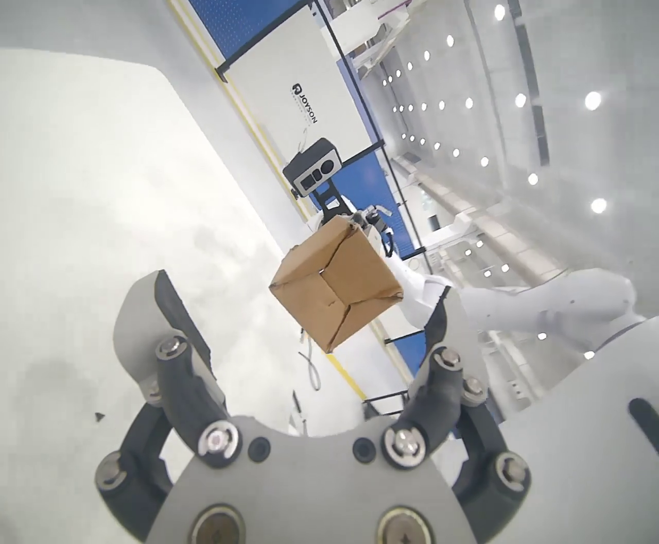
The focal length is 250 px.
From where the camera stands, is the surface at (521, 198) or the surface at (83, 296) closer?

surface at (83, 296)

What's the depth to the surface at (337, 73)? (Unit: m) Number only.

2.36

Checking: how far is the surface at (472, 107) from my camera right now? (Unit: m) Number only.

4.78

